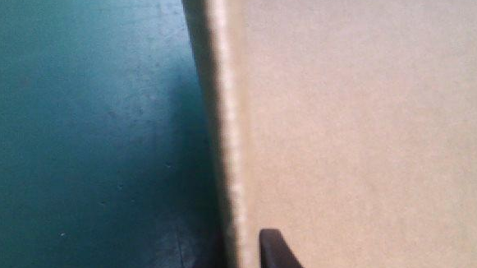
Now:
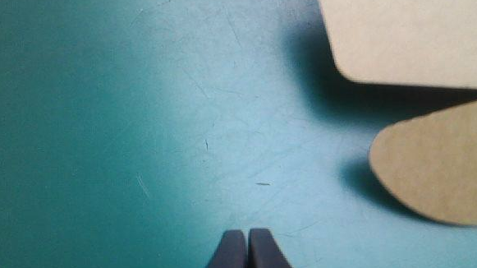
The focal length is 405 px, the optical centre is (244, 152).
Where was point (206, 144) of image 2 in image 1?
out of view
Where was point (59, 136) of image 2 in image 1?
out of view
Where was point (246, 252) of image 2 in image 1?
on the gripper
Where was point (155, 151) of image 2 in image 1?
out of view
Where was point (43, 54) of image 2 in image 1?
out of view
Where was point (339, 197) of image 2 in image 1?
out of view
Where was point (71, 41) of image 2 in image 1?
out of view
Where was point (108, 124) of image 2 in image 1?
out of view
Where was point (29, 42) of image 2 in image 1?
out of view
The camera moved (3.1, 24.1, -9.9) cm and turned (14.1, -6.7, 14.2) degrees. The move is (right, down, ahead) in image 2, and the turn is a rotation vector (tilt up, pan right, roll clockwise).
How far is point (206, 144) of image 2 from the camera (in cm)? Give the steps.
In image 1: out of view, so can't triangulate
Depth by eye ≈ 29.8 cm
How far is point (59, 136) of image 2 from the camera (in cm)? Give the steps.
In image 1: out of view, so can't triangulate
Depth by eye ≈ 29.1 cm
